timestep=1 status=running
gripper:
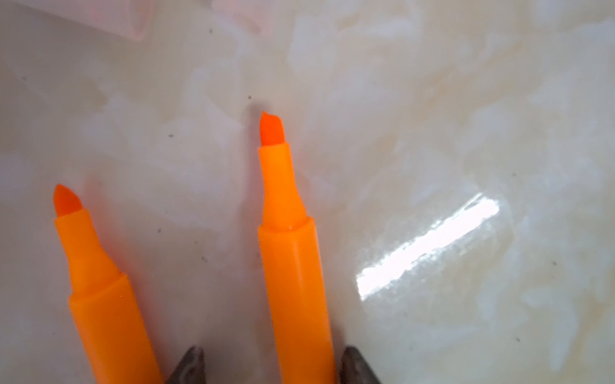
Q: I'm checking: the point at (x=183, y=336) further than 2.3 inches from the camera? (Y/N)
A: Y
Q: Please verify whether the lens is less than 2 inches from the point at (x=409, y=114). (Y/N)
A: N
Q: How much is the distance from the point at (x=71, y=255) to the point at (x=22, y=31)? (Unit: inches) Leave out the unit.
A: 2.2
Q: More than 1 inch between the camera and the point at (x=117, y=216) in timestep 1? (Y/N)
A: Y
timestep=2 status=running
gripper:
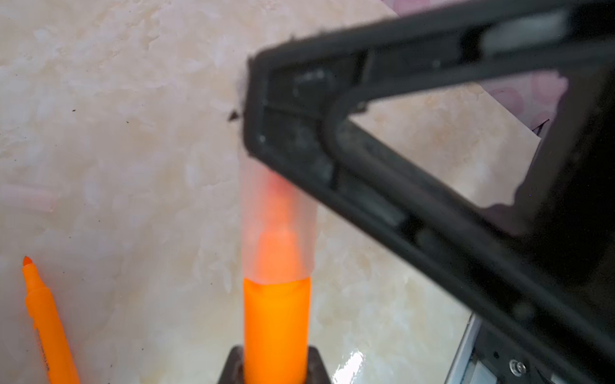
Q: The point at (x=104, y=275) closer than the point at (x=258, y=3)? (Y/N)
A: Y
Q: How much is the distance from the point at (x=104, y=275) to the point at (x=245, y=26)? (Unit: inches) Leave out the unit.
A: 12.6
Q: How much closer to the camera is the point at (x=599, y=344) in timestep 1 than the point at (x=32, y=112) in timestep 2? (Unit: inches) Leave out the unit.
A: 6.0
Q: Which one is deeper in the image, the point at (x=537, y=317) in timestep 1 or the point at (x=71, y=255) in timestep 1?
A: point at (x=537, y=317) in timestep 1
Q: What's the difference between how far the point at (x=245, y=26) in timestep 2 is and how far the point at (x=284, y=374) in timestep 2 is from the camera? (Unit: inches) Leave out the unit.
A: 13.3
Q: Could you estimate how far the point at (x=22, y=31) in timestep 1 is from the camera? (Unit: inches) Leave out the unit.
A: 3.0
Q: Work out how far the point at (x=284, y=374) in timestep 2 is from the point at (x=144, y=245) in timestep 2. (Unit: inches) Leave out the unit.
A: 8.9
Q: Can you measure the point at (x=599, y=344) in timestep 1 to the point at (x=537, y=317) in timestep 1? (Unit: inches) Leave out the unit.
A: 0.9
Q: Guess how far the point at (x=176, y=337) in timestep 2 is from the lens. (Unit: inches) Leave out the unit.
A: 9.5
